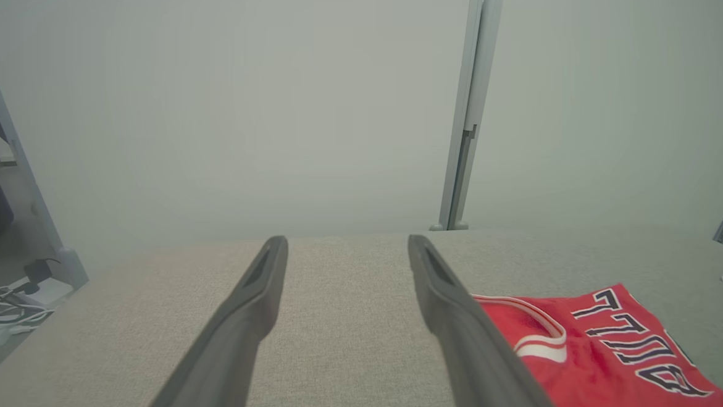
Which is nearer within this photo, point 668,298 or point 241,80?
point 668,298

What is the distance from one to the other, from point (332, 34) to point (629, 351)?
2.043 ft

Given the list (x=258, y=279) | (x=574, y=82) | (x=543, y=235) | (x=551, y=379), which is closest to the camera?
(x=258, y=279)

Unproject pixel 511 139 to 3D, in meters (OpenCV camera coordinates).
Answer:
(0.361, -0.153, 0.742)

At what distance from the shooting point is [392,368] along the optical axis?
0.265 metres

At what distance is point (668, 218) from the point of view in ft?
2.886

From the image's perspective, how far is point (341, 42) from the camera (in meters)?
0.587

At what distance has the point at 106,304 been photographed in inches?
13.66

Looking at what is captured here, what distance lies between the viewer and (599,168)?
0.794 metres

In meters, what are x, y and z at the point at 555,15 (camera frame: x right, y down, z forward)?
(0.408, -0.395, 0.630)

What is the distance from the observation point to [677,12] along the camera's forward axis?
0.641 meters

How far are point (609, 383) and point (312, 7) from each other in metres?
0.651

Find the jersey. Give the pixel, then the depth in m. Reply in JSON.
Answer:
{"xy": [606, 357], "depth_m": 0.245}

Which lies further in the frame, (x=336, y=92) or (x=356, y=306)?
(x=336, y=92)

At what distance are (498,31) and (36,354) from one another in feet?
2.836

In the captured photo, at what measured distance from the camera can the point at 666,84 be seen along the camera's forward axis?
712mm

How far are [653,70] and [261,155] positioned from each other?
92.7 centimetres

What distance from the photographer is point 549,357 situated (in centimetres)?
21.4
